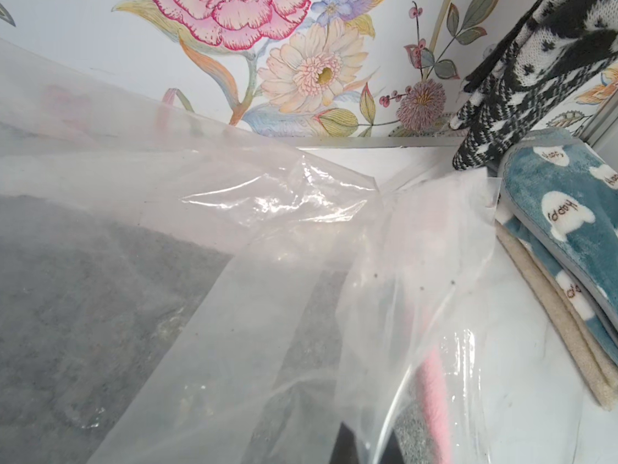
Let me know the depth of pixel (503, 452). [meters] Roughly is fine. 0.29
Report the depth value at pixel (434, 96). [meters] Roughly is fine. 0.54
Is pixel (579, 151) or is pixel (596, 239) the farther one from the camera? pixel (579, 151)
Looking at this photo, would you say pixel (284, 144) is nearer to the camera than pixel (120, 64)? No.
